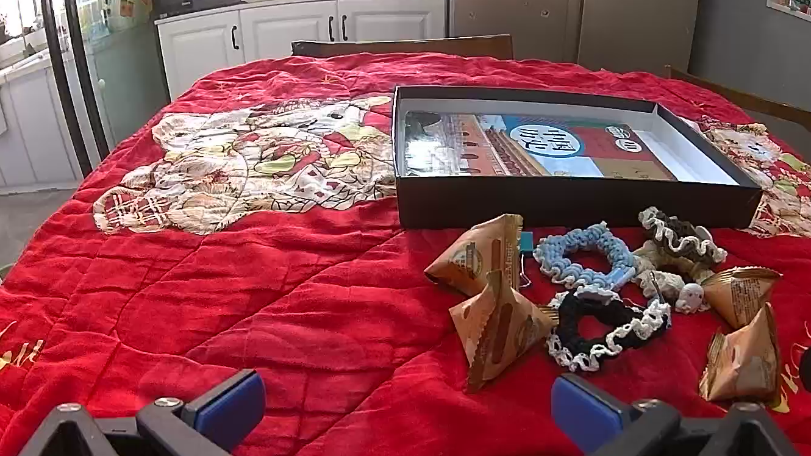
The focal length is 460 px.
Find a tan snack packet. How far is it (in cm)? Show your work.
Pixel: (491, 245)
Edges: (425, 269), (518, 248)
Apparent size = √((518 - 425)² + (269 - 248)²) = 95 px
Real size ≈ 5.6 cm
Distance = focal length × real size / apparent size = 460 × 5.6 / 95 = 27.1 cm
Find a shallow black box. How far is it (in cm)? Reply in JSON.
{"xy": [430, 201], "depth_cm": 30.9}
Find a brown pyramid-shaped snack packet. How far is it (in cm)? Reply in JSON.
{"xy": [497, 325], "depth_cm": 20.7}
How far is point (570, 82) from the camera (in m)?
0.634
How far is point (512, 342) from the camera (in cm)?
21.4
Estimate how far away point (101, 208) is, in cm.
35.1
